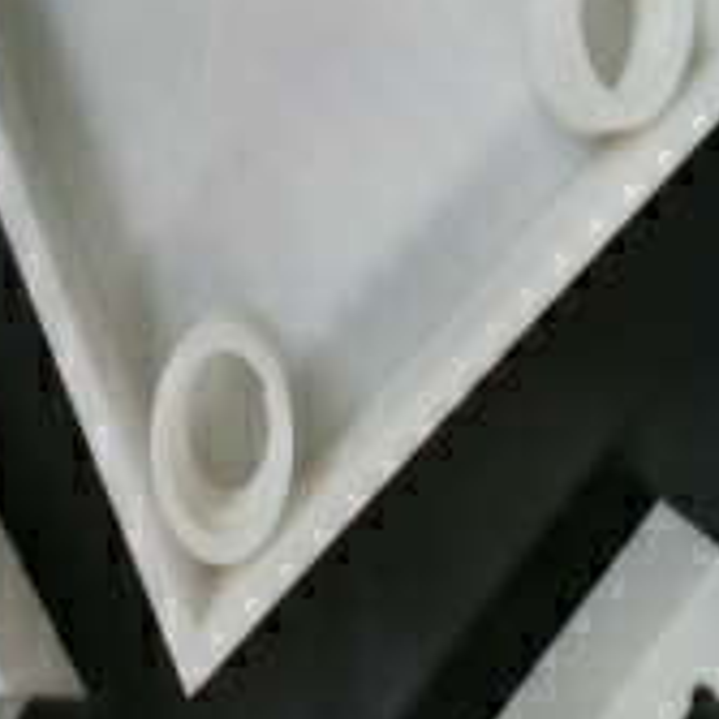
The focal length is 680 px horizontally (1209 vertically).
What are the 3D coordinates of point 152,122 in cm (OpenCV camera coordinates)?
(-5.3, -3.4, 17.4)

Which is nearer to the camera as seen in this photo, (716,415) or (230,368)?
(230,368)

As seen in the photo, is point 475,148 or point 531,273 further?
point 475,148

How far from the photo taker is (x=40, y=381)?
0.580ft

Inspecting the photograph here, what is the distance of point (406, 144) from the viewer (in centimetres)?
18.2

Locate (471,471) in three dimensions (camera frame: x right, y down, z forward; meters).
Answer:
(0.032, 0.018, 0.194)

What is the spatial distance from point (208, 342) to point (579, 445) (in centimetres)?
10.9

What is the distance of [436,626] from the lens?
19.6 centimetres

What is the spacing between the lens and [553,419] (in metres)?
0.196

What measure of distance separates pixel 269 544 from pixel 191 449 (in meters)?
0.028

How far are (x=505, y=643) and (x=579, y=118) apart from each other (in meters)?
0.086

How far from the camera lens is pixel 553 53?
171 mm

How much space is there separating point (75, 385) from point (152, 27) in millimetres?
55

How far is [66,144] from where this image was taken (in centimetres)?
17.2

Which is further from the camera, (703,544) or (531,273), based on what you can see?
(703,544)

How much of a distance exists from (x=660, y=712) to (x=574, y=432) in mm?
47

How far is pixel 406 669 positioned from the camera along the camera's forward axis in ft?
0.642

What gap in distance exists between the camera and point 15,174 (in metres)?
0.148

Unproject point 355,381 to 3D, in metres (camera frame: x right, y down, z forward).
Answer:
(-0.001, 0.003, 0.185)

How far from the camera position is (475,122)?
184mm

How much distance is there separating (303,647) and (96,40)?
105mm
